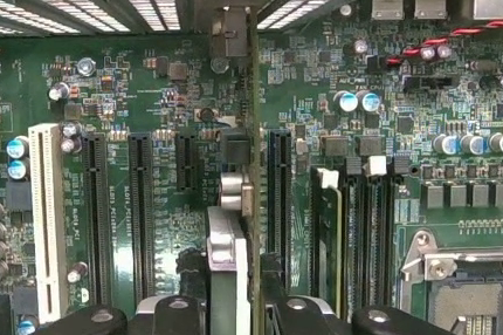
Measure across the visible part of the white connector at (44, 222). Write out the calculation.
True size ≈ 1.3 cm
Edges: (32, 223), (63, 222)
Size in pixels = √((63 - 32)² + (223 - 222)²) = 31 px
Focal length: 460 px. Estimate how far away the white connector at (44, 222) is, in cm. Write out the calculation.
Depth = focal length × true size / size in pixels = 460 × 1.3 / 31 = 19.3 cm
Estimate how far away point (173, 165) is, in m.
0.21
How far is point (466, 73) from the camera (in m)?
0.21
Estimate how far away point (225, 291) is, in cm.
13.3
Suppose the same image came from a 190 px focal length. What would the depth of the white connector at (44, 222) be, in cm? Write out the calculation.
Depth = focal length × true size / size in pixels = 190 × 1.3 / 31 = 8.0 cm
